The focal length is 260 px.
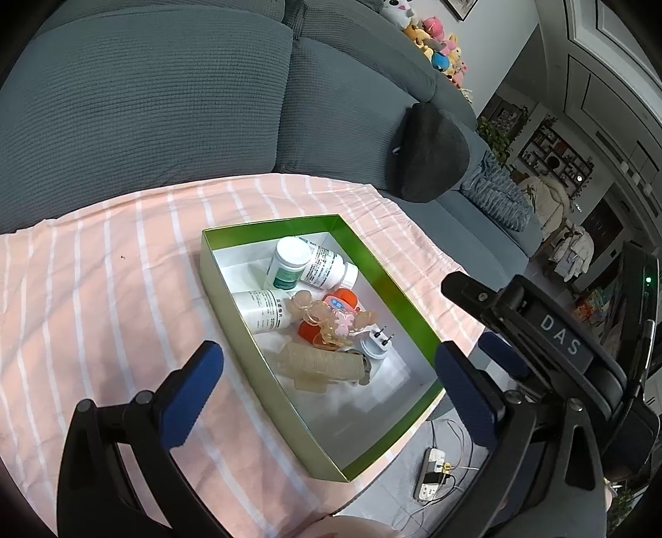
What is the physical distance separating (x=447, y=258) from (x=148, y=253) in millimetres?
543

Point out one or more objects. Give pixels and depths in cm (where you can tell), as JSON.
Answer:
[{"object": "peach-and-white striped cloth", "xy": [104, 298]}, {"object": "black cushion", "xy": [430, 153], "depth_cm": 59.3}, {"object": "white floor", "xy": [401, 476], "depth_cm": 51.9}, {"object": "green label", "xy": [290, 265], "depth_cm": 24.6}]

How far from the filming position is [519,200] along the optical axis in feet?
3.456

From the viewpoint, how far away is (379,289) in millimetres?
323

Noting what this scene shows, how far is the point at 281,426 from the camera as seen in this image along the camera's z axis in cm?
18.7

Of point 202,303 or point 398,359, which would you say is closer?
point 202,303

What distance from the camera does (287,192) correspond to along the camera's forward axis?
17.78 inches

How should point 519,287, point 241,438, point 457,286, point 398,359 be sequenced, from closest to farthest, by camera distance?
point 519,287, point 457,286, point 241,438, point 398,359

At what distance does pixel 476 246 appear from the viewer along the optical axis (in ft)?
2.467

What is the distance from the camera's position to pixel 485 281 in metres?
0.614

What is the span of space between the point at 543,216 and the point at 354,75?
2.694 m

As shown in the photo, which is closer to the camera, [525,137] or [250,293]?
[250,293]

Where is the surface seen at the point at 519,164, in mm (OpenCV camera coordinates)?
(3137, -1770, 3084)

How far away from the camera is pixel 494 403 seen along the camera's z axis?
62mm

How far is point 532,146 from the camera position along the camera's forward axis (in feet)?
9.186

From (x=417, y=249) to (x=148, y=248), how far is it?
1.559 ft

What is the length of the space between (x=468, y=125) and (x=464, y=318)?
124.2cm

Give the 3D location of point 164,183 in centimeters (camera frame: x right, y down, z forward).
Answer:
(-25.0, -13.1, 30.5)
